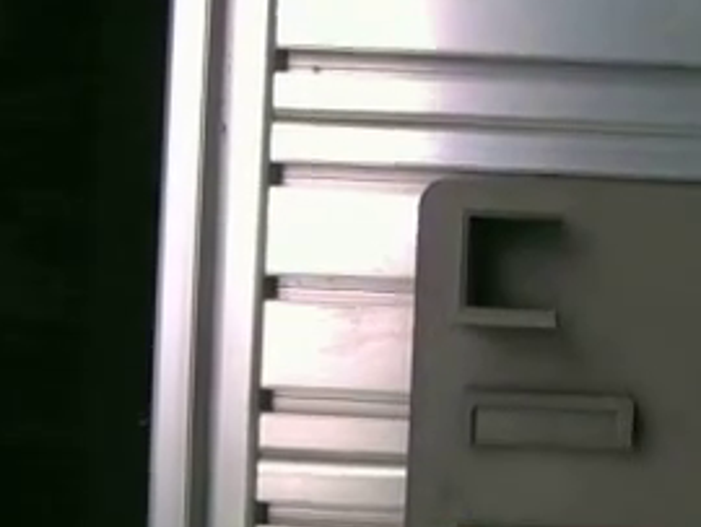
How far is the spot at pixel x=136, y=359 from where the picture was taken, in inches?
49.7 in.
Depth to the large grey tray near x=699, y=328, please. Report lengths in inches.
13.4 in.
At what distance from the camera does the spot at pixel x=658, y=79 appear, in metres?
0.351 m.
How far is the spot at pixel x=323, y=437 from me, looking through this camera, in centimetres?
36.9 cm.
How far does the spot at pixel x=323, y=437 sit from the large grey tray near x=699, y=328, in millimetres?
137 mm.
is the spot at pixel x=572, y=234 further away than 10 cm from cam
Yep.
